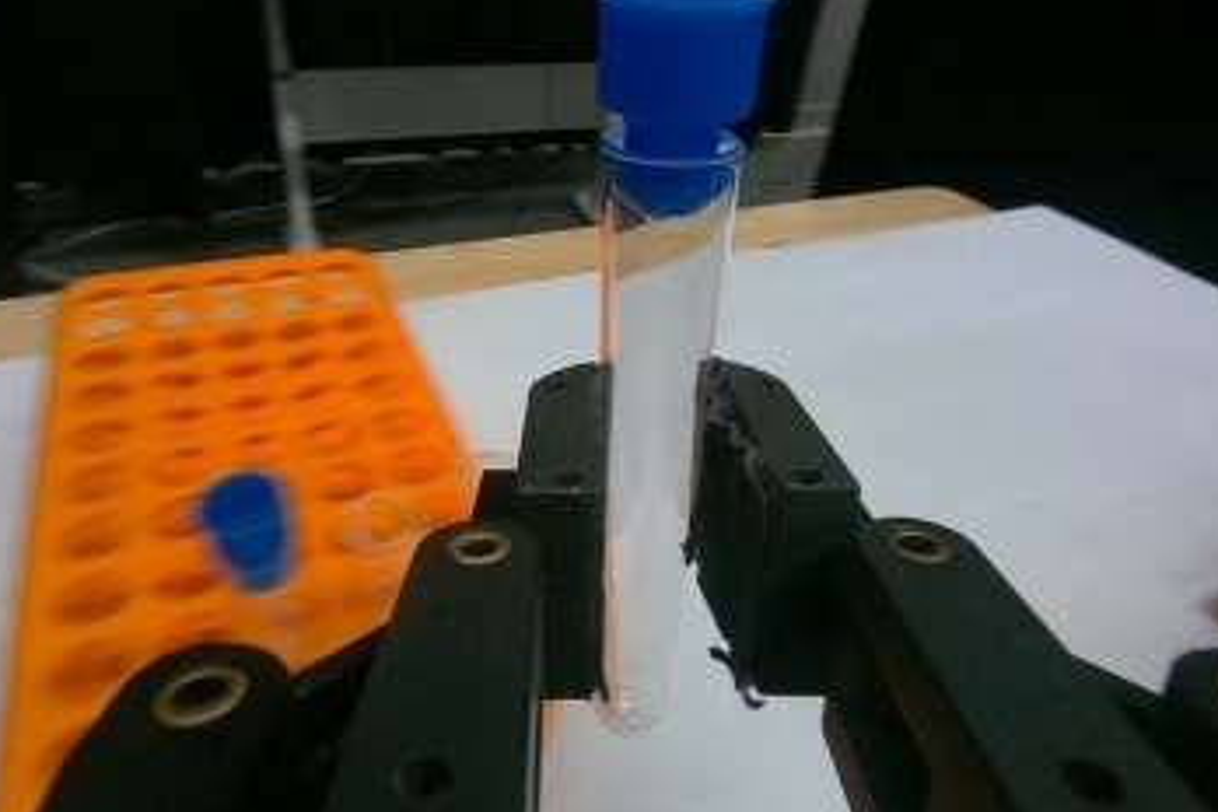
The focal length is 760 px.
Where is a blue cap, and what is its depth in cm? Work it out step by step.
Position in the image: (243, 512)
Endpoints: (227, 476), (281, 583)
Size in the image = √((281 - 227)² + (583 - 476)²) = 120 px
True size ≈ 2.3 cm
Distance from the camera = focal length · true size / size in the image = 760 · 2.3 / 120 = 14.6 cm
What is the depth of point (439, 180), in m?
2.098
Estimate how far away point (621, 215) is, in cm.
6.7
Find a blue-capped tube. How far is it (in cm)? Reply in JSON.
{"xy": [680, 29], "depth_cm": 5.6}
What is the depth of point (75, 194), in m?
1.675
